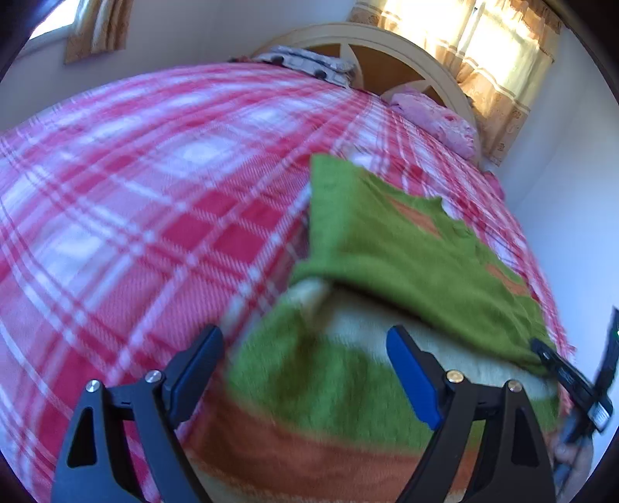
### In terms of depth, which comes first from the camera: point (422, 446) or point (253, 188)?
point (422, 446)

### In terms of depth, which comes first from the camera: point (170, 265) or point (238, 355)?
point (238, 355)

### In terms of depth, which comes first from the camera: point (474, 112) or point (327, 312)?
point (327, 312)

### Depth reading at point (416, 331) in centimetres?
13.7 cm

